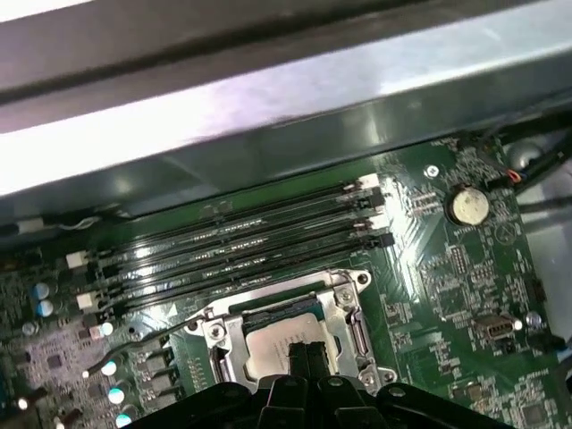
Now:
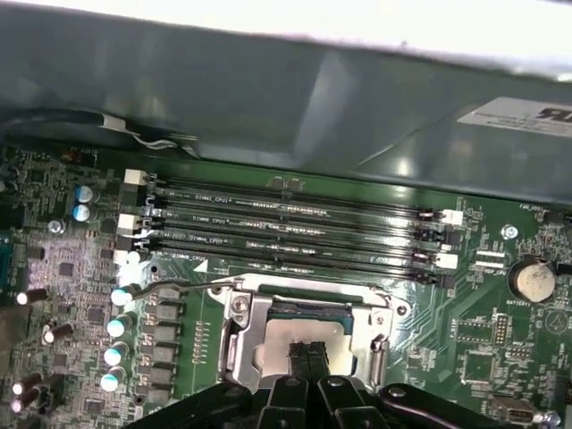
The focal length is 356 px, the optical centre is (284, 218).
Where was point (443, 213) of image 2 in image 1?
[360, 180]
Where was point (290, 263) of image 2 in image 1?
[247, 277]
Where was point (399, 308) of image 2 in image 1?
[360, 278]
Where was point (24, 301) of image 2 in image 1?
[25, 405]
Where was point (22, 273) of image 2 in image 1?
[17, 380]
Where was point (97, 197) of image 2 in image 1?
[56, 288]
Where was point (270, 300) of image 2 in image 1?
[240, 317]
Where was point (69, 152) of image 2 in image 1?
[12, 260]
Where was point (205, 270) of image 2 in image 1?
[175, 313]
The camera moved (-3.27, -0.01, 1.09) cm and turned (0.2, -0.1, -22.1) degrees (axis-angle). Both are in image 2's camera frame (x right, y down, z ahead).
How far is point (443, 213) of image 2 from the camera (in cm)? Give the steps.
Same point in image 1: (360, 180)
Lens distortion: small
With the camera's turn undone = (360, 180) rotated by (-0.2, 0.1, 22.1) degrees = (369, 213)
Parallax in x = 369 − 443 = -74 px
Pixels from centre = 369 − 284 = 85 px
Depth = (focal length × move right − pixels from centre × move ahead) / parallax = (356 × (-3.27) − 85 × 1.09) / (-74) = (-1164.12 − 92.65) / (-74) = -1256.77 / (-74) = 17.0 cm
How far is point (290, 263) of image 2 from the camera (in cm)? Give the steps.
Same point in image 1: (247, 277)
Lens distortion: small
With the camera's turn undone = (247, 277) rotated by (-0.2, 0.1, 22.1) degrees = (228, 260)
Parallax in x = 228 − 290 = -62 px
Pixels from centre = 228 − 284 = -56 px
Depth = (focal length × move right − pixels from centre × move ahead) / parallax = (356 × (-3.27) − (-56) × 1.09) / (-62) = (-1164.12 − (-61.04)) / (-62) = -1103.08 / (-62) = 17.8 cm
